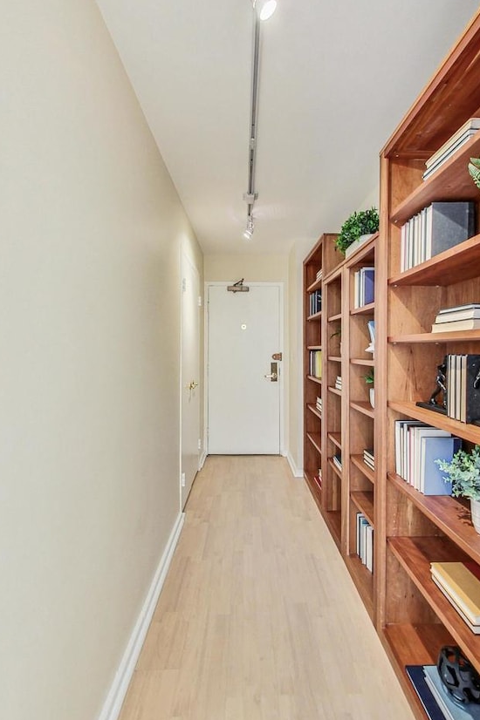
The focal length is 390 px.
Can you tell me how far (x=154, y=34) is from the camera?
4.59 ft

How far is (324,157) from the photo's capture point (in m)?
2.27

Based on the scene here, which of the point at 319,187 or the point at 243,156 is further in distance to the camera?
the point at 319,187

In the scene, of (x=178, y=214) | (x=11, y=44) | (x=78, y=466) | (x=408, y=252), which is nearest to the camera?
(x=11, y=44)

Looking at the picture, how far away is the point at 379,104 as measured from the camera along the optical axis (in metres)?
1.78

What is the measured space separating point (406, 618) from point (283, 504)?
5.19 feet

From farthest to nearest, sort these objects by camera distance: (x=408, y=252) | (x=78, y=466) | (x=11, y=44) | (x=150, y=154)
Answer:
(x=150, y=154)
(x=408, y=252)
(x=78, y=466)
(x=11, y=44)

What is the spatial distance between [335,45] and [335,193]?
4.63ft

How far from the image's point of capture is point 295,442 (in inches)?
158

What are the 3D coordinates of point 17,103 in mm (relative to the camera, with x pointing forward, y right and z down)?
(839, -463, -535)

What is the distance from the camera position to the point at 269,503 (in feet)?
10.7

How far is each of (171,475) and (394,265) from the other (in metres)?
1.86

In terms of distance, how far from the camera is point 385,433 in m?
1.72

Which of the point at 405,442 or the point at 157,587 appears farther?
the point at 157,587

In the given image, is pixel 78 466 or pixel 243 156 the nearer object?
pixel 78 466

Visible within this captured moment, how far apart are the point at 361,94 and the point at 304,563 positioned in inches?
97.3

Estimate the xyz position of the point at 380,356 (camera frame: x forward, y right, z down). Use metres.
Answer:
(1.74, 0.63, -0.02)

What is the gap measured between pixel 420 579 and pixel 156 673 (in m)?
1.10

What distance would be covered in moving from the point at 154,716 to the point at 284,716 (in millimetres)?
458

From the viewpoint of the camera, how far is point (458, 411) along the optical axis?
125cm

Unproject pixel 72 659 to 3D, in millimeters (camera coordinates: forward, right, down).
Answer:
(1093, -455, 819)

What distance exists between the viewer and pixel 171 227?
260 centimetres

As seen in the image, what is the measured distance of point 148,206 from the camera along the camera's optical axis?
201 centimetres
